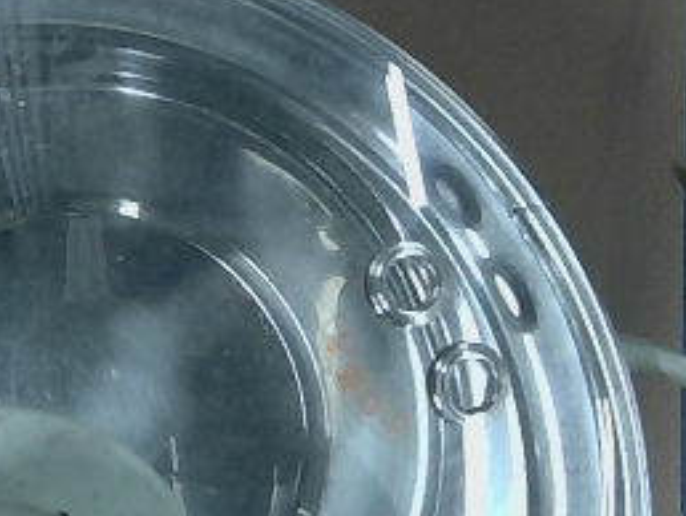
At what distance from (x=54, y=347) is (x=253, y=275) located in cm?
5.8

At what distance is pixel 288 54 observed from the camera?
24.4cm

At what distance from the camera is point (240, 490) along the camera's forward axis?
0.335m

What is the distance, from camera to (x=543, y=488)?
0.261 metres

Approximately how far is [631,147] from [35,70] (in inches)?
7.56

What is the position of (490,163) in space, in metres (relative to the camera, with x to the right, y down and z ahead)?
(0.028, -0.018, 0.241)

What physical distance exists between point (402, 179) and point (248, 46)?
41mm

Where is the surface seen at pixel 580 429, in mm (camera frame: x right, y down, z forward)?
(47, 34, 253)

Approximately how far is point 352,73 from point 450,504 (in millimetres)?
108

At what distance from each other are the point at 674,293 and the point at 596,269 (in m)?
0.024

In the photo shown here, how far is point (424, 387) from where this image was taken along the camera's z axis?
0.987 feet

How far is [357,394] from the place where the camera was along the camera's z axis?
320 mm

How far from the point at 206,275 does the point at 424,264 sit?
0.249 feet

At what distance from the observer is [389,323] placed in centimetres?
30.5

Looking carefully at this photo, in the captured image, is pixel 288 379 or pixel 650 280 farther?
pixel 650 280

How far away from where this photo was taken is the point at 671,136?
1.252 ft

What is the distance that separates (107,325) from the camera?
329 millimetres

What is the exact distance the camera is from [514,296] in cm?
25.2

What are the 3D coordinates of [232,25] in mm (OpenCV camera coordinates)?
(-22, -46, 243)
